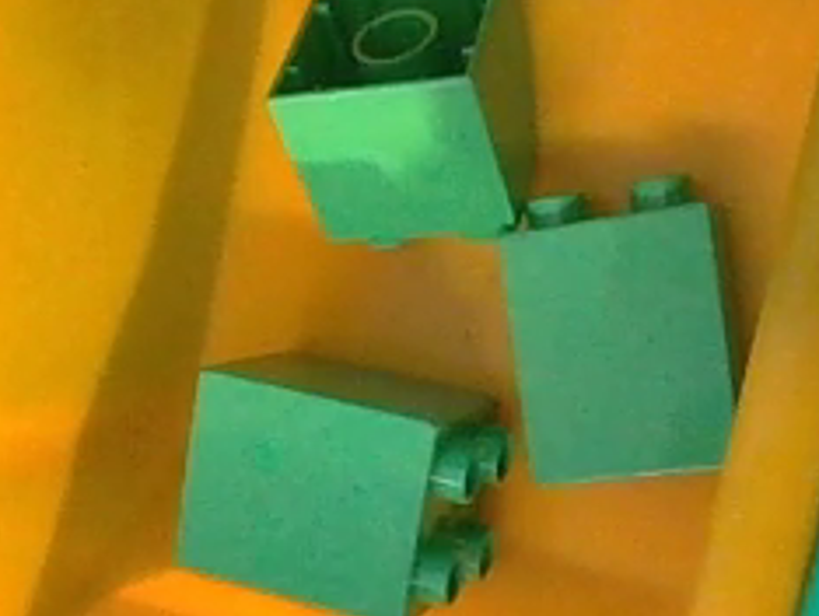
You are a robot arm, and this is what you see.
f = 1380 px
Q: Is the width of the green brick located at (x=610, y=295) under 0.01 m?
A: Nope
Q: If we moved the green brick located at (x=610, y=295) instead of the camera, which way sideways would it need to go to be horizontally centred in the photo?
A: Left
